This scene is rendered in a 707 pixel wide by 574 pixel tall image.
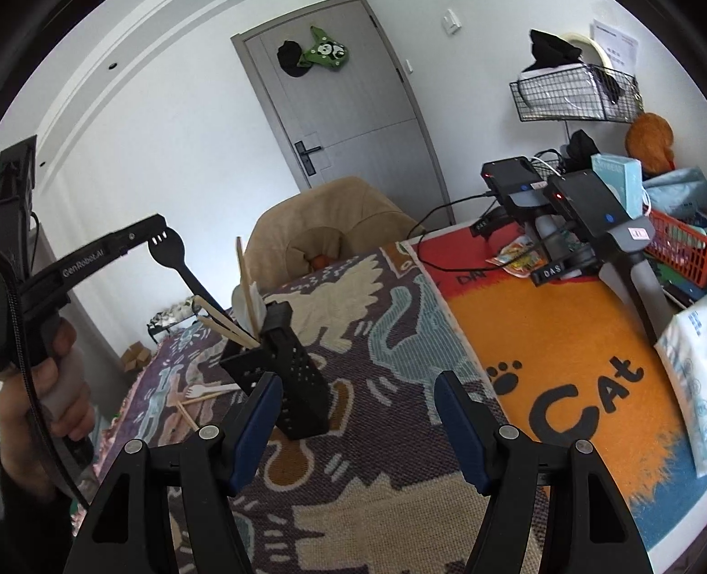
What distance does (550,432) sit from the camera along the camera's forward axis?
6.38 inches

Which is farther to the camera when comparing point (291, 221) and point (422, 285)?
point (291, 221)

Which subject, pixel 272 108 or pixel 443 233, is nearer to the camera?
pixel 443 233

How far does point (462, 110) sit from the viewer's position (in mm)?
943

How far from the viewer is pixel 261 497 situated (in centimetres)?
20.0

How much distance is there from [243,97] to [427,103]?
1097 millimetres

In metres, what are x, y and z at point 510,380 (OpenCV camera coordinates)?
(0.147, 0.086, 0.223)

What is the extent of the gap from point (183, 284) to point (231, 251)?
1.757 feet

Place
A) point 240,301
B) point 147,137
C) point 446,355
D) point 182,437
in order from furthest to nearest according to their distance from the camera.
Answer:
1. point 147,137
2. point 182,437
3. point 446,355
4. point 240,301

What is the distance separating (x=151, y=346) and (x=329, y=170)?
7.622 feet

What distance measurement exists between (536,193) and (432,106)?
1.260m

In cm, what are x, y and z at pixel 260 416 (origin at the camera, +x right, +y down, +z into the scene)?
(-3.1, 4.2, 8.2)

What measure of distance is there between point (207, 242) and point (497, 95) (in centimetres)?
188.9

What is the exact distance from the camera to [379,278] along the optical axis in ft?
1.581

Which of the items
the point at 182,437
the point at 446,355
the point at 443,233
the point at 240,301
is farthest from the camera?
the point at 443,233

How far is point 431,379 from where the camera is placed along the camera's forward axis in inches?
10.07

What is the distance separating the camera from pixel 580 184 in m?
0.215

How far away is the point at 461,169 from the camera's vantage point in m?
1.280

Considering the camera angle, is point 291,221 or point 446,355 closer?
point 446,355

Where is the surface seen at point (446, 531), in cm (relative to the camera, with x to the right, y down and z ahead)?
(6.4, 16.6, 12.9)

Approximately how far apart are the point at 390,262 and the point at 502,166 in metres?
0.262

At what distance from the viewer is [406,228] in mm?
643

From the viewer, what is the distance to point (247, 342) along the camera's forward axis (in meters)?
0.195
